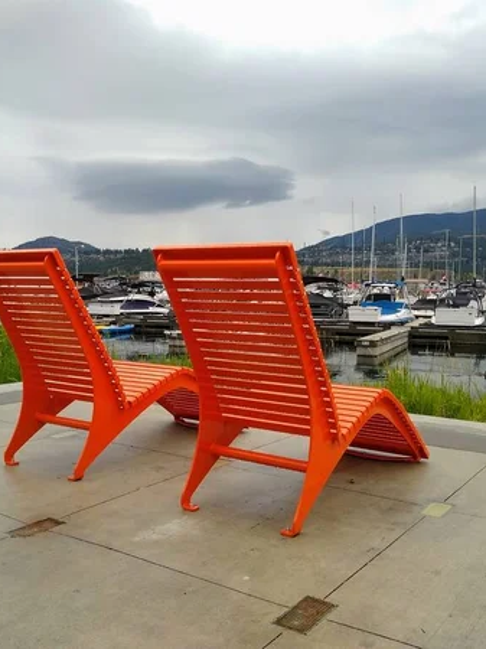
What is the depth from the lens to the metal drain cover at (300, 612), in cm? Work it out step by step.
Opposite edges: (273, 622), (335, 605)
Actual size across the view ~ 25.3 cm
Apparent size = sqrt((335 - 273)**2 + (622 - 605)**2) = 64 px
Focal length ~ 760 px
Distance from the camera = focal length * actual size / apparent size = 760 * 25.3 / 64 = 300.4 cm
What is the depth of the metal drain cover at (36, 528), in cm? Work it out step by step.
Opposite edges: (10, 536), (61, 520)
Actual size across the view ~ 28.1 cm
Apparent size = sqrt((61 - 10)**2 + (536 - 520)**2) = 53 px
Distance from the camera = focal length * actual size / apparent size = 760 * 28.1 / 53 = 402.9 cm
